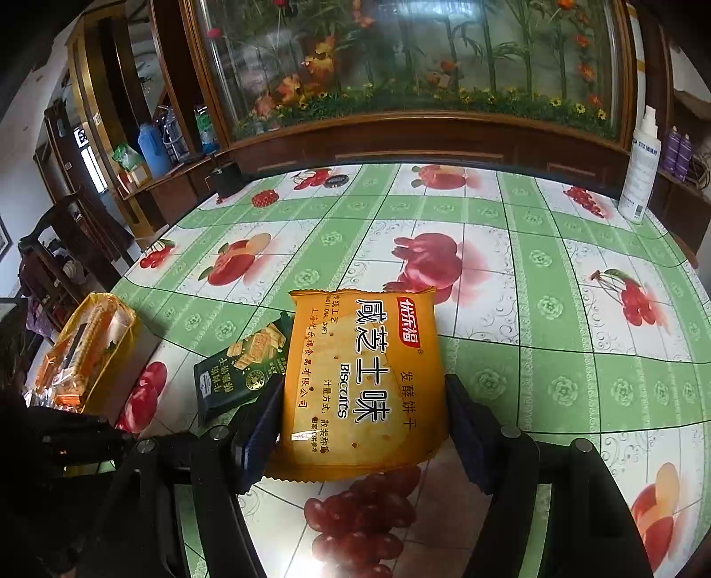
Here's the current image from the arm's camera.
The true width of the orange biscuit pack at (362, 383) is 6.4cm.
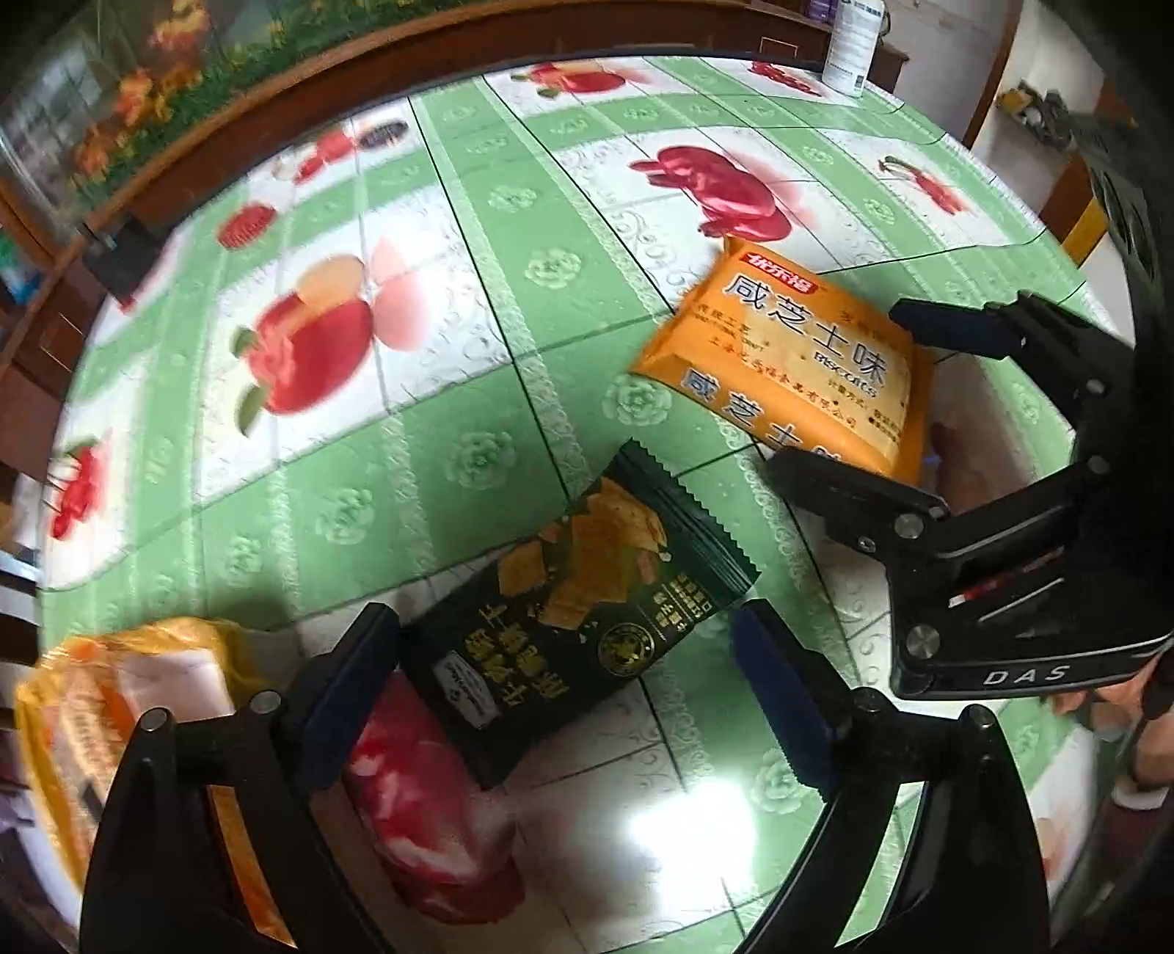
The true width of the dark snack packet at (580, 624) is 4.4cm.
